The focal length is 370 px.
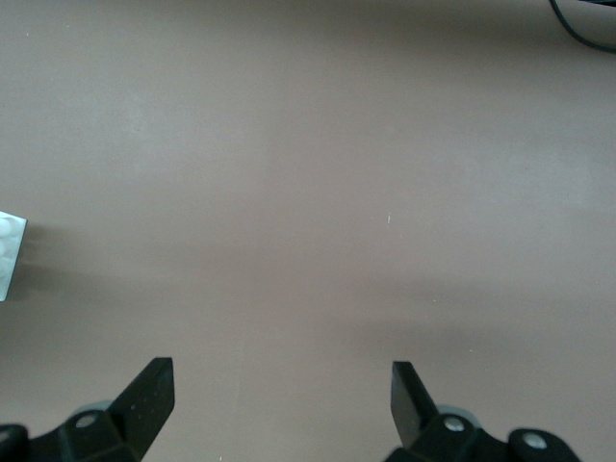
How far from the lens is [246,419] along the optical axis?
57.7 cm

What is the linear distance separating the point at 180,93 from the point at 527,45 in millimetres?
508

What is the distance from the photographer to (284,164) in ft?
1.781

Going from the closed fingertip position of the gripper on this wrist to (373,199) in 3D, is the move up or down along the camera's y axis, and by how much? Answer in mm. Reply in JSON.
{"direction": "up", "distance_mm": 108}

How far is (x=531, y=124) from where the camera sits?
548mm

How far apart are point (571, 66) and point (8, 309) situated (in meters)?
0.908

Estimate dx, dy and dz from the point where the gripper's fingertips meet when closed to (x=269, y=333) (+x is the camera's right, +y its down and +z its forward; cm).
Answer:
(-5.1, 9.4, 40.2)

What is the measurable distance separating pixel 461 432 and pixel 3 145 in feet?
2.198

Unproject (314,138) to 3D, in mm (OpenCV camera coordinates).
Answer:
(6, -137, 541)

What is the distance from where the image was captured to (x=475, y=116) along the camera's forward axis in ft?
1.785

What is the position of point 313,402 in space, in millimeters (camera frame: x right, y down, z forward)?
(4, 265, 577)

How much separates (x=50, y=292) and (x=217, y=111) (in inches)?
14.42

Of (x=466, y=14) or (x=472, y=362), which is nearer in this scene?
(x=466, y=14)

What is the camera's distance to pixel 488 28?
1.750 feet

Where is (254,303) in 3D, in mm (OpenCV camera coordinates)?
(-84, 107, 561)

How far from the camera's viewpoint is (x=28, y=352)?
0.558m

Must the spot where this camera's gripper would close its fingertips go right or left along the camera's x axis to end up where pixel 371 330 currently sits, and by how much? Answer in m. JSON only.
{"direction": "right", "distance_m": 0.103}

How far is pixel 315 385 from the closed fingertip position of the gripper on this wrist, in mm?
448

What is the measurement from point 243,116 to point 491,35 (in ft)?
1.238

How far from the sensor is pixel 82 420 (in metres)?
0.105

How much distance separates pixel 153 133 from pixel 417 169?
0.387 m

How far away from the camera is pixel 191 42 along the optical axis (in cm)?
52.4

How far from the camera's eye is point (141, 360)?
0.564 meters
